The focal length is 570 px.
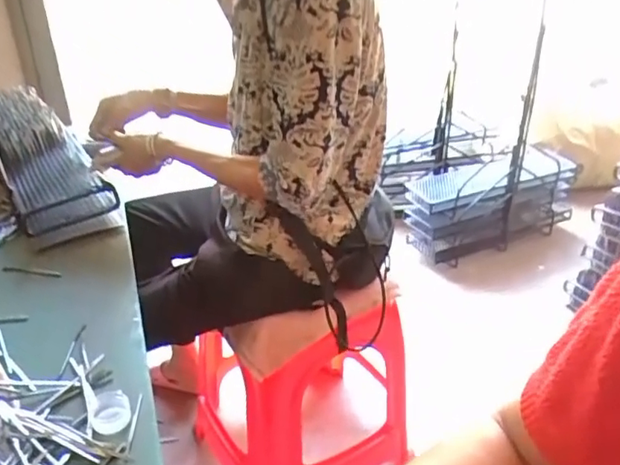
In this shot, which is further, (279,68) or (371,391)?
(371,391)

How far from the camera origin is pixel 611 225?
161.8 cm

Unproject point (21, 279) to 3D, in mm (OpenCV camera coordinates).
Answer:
(-430, 71, 829)

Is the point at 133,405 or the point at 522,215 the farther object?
the point at 522,215

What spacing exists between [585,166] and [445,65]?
1.06m

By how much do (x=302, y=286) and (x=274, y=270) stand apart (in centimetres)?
5.5

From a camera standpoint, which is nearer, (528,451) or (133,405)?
(528,451)

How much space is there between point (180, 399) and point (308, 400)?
335mm

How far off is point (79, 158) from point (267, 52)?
21.00 inches

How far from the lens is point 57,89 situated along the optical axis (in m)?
2.19

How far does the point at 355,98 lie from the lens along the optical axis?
0.80 meters

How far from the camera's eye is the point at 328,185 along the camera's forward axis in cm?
84.0

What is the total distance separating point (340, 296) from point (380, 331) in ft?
0.43

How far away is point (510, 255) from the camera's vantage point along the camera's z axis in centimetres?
210.5

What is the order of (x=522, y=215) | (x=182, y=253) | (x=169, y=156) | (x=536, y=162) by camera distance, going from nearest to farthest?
(x=169, y=156) < (x=182, y=253) < (x=522, y=215) < (x=536, y=162)

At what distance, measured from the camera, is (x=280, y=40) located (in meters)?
0.70

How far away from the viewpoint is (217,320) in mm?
978

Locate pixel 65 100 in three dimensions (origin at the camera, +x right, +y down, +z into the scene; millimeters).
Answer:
(-1002, -539, 2284)

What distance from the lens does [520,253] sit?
2.12 meters

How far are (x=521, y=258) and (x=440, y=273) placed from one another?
328 millimetres

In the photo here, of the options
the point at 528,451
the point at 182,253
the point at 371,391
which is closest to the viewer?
the point at 528,451

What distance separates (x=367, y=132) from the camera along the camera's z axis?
2.826ft

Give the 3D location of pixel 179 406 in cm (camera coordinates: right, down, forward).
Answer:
(-33.5, 44.5, 144.4)
